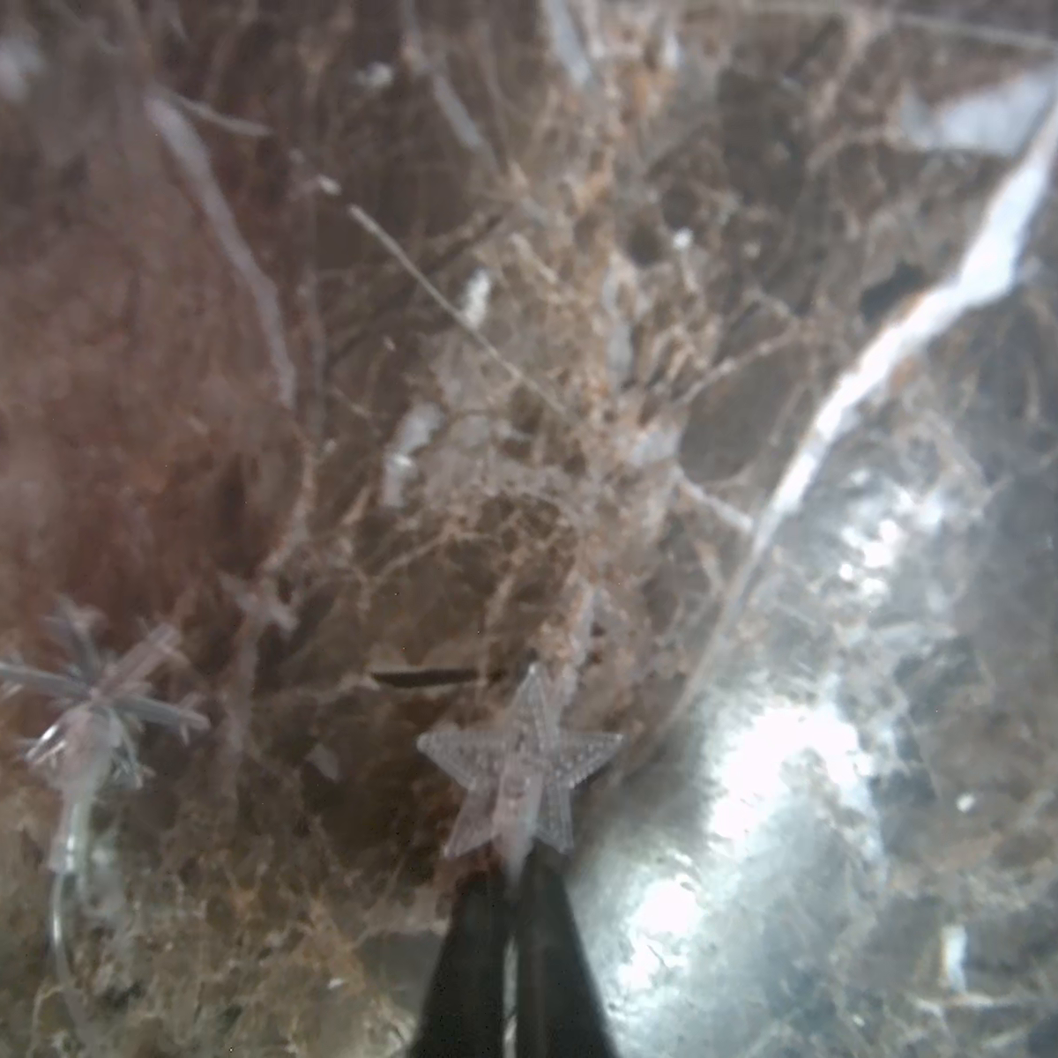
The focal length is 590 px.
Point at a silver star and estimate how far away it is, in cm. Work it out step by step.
Location: (520, 765)
Edges: (492, 730), (569, 850)
Apparent size = √((569 - 492)² + (850 - 730)²) = 143 px
Actual size ≈ 2.2 cm
Depth = focal length × actual size / apparent size = 590 × 2.2 / 143 = 9.1 cm
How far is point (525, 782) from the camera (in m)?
0.092
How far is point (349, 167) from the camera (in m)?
0.080
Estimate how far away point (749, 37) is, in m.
0.074
